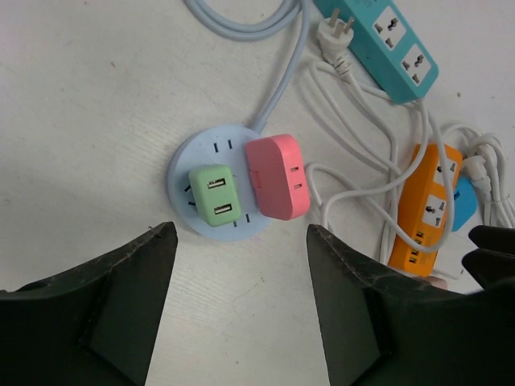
So that the arms' paths don't cross, which object should the left-hand arm in the image handle, the plug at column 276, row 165 or the orange plastic power strip?

The plug

Is the list [the plug, the orange plastic power strip] already sorted by image x from smallest to largest, with x growing rightward?

Yes

With two side-by-side cameras at this spot, which would have the bigger pixel offset between views: the orange plastic power strip or the plug?

The plug

Does `assert z(the orange plastic power strip) >= z(the plug)` pass, with z the distance along the camera's optical axis?

Yes

